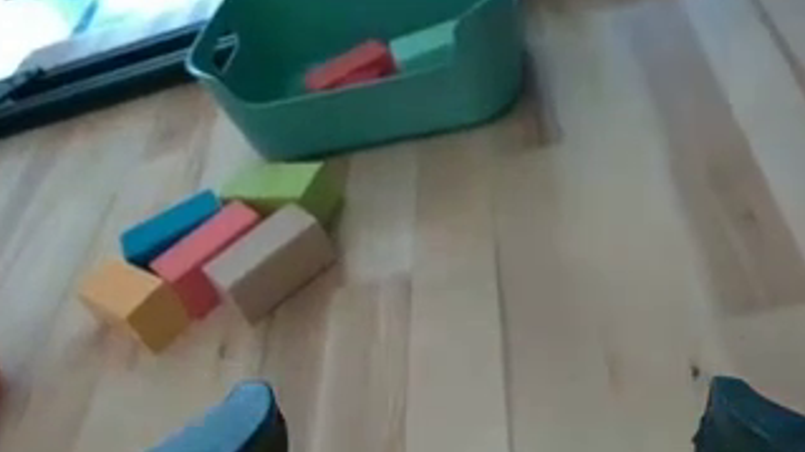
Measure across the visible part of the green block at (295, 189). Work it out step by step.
Real span: about 6.8 cm
Endpoints: (233, 179), (342, 197)
Span in the image = sqrt((342 - 233)^2 + (197 - 179)^2) = 110 px
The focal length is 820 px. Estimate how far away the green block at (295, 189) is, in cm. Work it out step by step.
Distance from the camera = focal length * real span / span in the image = 820 * 6.8 / 110 = 50.7 cm
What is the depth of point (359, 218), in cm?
47.4
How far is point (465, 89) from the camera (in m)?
0.478
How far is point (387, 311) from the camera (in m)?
0.411
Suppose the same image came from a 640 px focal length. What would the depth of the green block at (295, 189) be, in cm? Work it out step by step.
Distance from the camera = focal length * real span / span in the image = 640 * 6.8 / 110 = 39.6 cm
